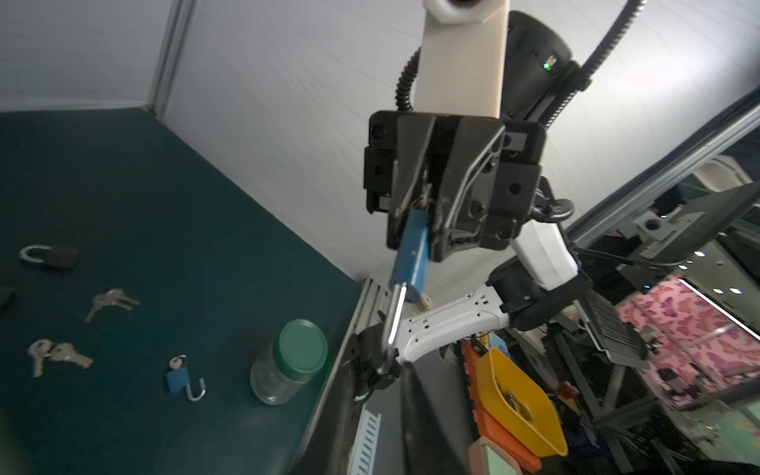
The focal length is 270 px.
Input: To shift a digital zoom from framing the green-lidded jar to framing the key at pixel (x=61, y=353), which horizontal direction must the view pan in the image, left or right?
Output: Left
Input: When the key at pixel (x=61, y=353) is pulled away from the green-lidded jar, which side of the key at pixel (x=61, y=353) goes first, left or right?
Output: Left
